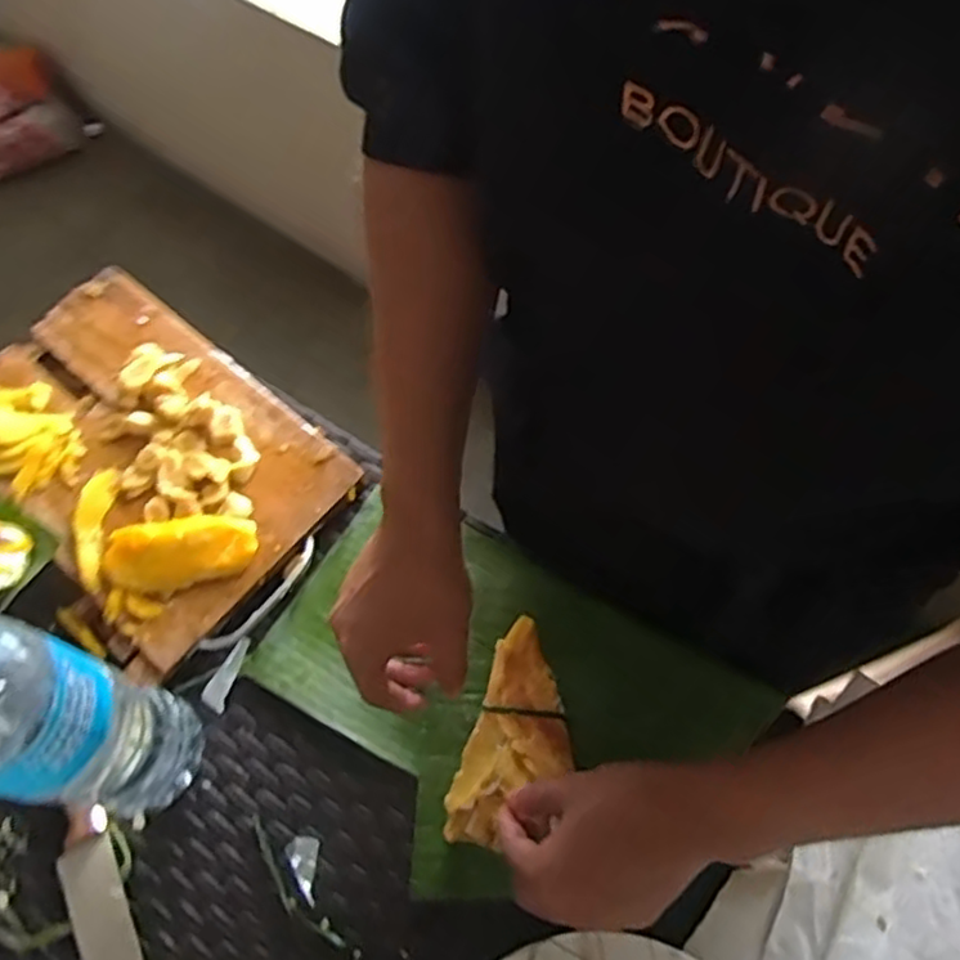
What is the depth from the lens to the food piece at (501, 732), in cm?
52.2
